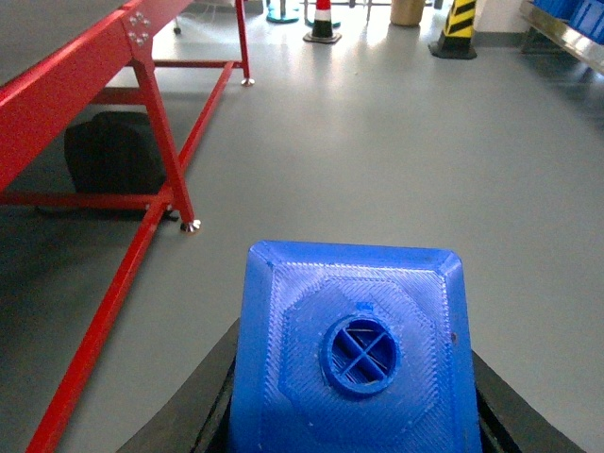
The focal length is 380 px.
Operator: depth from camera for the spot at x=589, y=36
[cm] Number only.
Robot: 210.9
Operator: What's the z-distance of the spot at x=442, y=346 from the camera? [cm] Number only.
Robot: 6.7
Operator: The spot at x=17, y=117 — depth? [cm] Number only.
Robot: 60.7
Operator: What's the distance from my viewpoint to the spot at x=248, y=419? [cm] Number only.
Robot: 6.4
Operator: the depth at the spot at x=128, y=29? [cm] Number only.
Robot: 92.6
